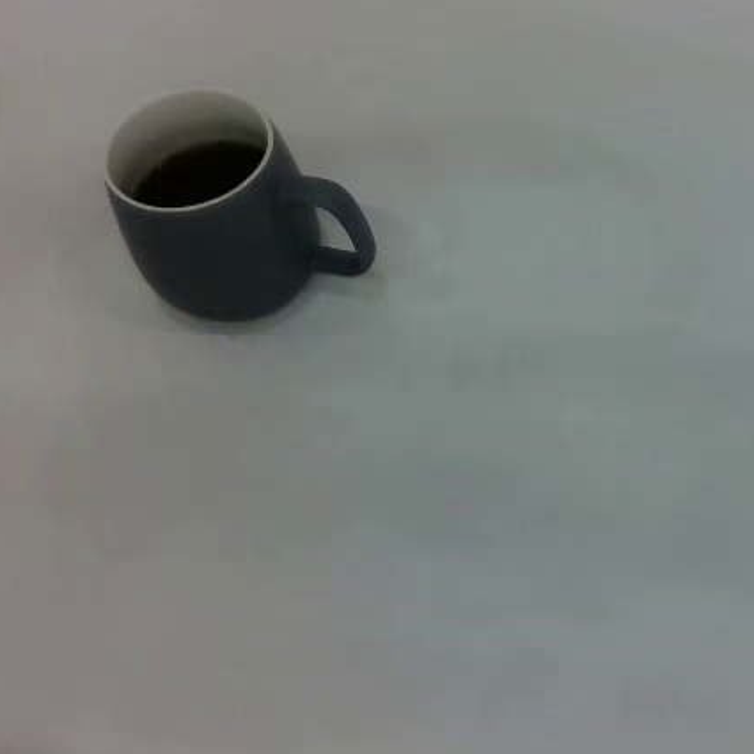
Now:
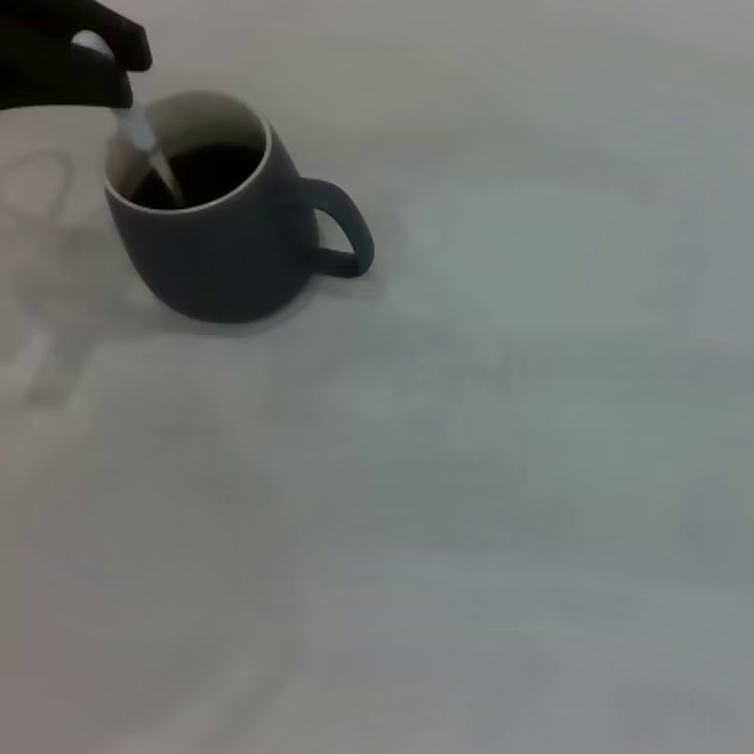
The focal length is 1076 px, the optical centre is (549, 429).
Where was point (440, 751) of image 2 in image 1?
[439, 748]
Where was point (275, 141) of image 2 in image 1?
[277, 139]
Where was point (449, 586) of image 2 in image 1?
[449, 584]
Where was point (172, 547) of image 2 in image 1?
[174, 544]
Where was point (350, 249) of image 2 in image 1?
[351, 247]
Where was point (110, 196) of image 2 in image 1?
[112, 193]
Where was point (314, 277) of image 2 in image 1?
[316, 275]
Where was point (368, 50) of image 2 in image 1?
[370, 48]
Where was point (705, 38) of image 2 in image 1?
[707, 37]
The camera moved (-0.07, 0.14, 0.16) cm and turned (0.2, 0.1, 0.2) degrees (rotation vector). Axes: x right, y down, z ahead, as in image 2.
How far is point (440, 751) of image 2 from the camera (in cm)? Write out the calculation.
In image 1: (439, 748)
Lens distortion: small
Without the rotation = (439, 748) rotated by (-0.2, -0.1, -0.2) degrees = (438, 753)
Parallax in x = 438 - 440 = -2 px, too small to triangulate
Depth ≈ 47.3 cm
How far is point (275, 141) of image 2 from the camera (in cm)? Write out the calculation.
In image 1: (277, 139)
Lens distortion: small
Without the rotation = (277, 139) rotated by (-0.2, -0.1, -0.2) degrees = (274, 144)
Parallax in y = 144 - 141 = 3 px, too small to triangulate
Depth ≈ 52.8 cm
